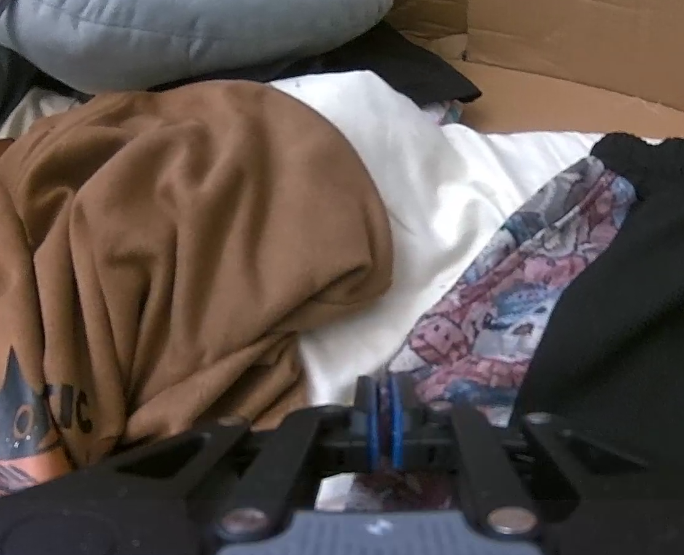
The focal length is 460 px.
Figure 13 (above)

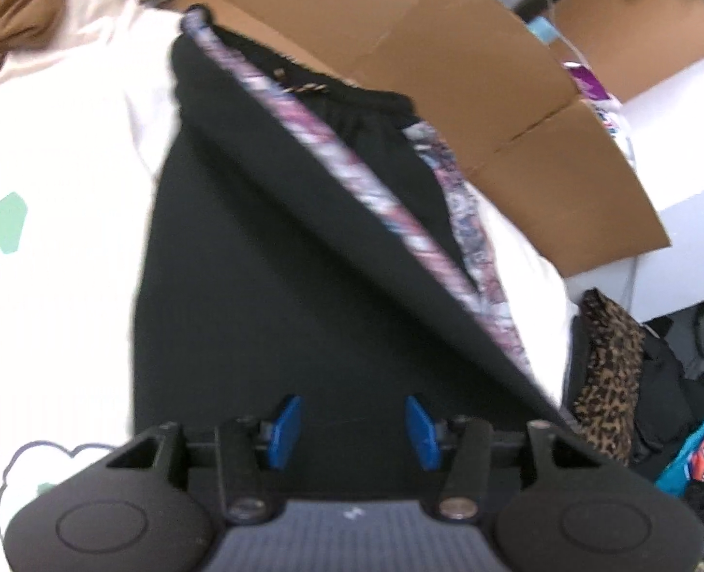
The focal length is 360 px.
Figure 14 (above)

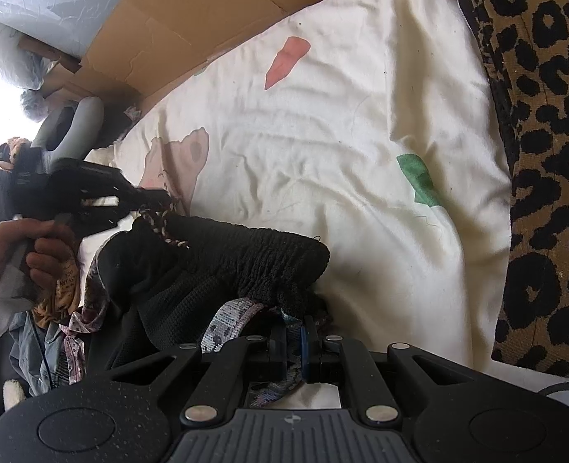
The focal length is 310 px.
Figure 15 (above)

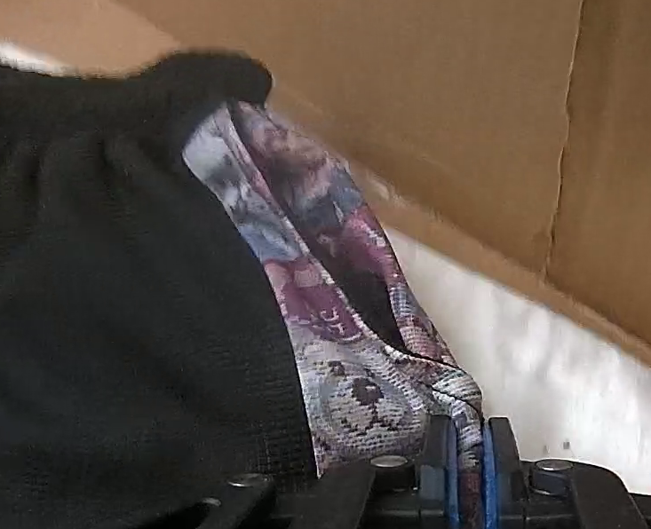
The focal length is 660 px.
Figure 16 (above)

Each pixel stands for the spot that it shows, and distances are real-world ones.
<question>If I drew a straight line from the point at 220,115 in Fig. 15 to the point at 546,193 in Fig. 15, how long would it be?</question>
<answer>0.349 m</answer>
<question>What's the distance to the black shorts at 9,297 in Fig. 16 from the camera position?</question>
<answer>0.169 m</answer>
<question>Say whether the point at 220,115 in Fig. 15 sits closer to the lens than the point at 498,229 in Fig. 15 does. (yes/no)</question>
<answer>no</answer>
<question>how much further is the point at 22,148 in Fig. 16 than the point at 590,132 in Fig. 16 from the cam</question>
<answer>0.038 m</answer>
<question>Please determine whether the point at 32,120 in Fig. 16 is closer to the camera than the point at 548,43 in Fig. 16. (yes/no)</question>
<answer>no</answer>
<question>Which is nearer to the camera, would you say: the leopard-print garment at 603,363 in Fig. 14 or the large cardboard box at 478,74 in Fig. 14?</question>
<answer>the large cardboard box</answer>
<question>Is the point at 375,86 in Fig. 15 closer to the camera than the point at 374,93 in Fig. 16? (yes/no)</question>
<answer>yes</answer>
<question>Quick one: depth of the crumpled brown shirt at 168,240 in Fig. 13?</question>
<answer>0.148 m</answer>
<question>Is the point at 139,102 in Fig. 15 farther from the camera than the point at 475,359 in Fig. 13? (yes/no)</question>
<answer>yes</answer>
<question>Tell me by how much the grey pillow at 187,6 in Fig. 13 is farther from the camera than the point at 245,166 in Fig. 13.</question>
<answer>0.026 m</answer>
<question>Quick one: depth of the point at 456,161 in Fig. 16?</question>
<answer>0.240 m</answer>
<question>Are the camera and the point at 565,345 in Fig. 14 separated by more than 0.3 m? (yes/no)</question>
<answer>yes</answer>
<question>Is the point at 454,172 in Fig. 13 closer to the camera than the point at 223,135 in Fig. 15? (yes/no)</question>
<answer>yes</answer>
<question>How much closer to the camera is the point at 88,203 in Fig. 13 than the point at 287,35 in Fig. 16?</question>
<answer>0.142 m</answer>
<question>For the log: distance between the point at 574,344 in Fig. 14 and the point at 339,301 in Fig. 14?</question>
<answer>0.402 m</answer>
